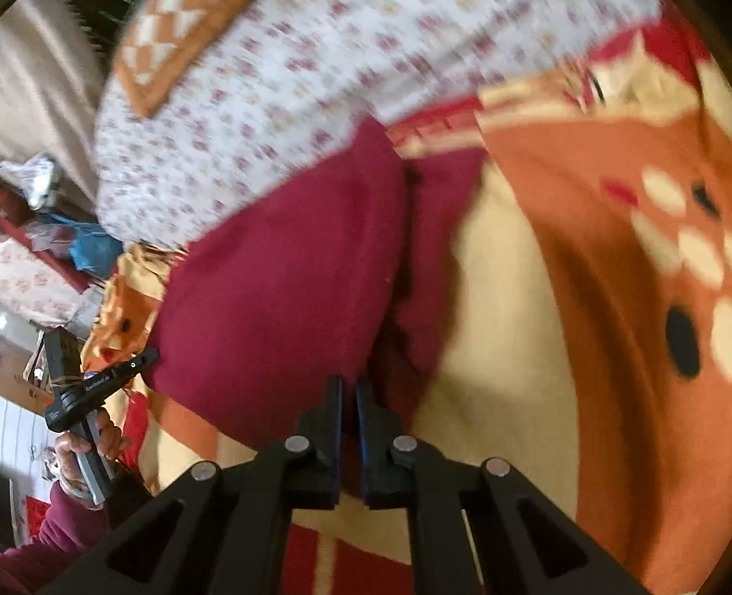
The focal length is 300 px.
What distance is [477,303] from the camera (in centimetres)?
14.9

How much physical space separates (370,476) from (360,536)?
0.308 ft

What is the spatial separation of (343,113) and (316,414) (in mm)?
384

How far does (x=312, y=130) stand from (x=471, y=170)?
29.1cm

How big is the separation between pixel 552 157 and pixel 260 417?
266 millimetres

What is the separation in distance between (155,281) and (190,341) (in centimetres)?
48.8

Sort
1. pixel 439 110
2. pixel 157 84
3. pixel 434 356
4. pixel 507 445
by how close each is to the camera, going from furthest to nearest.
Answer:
pixel 157 84, pixel 439 110, pixel 434 356, pixel 507 445

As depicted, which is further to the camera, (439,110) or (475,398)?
(439,110)

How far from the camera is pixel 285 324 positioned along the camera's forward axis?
192mm

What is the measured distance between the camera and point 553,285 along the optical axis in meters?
0.124

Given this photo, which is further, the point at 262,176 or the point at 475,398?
the point at 262,176

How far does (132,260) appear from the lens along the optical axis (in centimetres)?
63.6

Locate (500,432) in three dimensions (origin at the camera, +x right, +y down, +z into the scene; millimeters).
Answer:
(60, 58, 112)

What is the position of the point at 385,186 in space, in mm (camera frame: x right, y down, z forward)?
(13, -70, 180)

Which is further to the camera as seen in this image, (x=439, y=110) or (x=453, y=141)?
(x=439, y=110)

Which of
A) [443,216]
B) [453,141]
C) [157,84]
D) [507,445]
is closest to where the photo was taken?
[507,445]

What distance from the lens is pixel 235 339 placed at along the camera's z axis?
0.707ft

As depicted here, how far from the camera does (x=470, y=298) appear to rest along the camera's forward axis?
0.502 feet

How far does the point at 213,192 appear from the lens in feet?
1.640

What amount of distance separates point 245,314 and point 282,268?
0.047 metres

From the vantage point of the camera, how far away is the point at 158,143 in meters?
0.486

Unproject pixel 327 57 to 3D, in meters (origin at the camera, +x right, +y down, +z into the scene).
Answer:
(-0.045, -0.330, 0.311)

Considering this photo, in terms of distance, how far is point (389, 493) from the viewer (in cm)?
6.5
